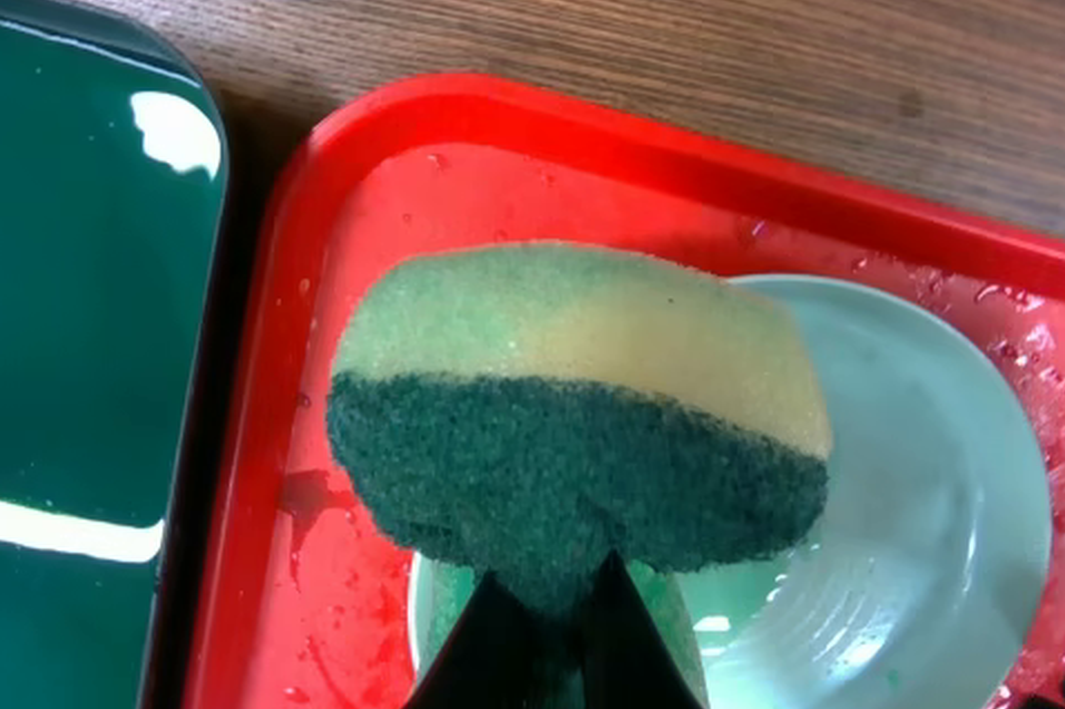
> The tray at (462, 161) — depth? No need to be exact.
7 inches
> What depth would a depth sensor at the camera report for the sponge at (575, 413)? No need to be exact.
3 inches
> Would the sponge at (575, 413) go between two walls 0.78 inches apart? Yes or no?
no
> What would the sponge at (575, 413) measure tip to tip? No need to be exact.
2 inches
